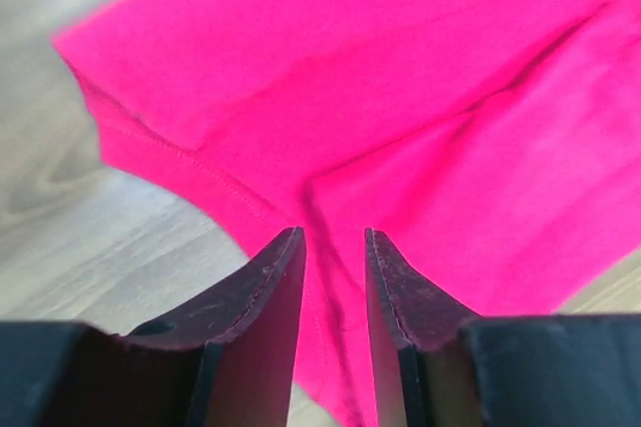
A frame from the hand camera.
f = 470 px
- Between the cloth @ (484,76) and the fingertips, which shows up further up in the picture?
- The cloth @ (484,76)
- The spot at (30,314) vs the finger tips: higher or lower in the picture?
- Lower
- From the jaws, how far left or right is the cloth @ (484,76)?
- Right: 7.2cm
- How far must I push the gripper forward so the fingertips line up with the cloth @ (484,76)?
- 10.7cm
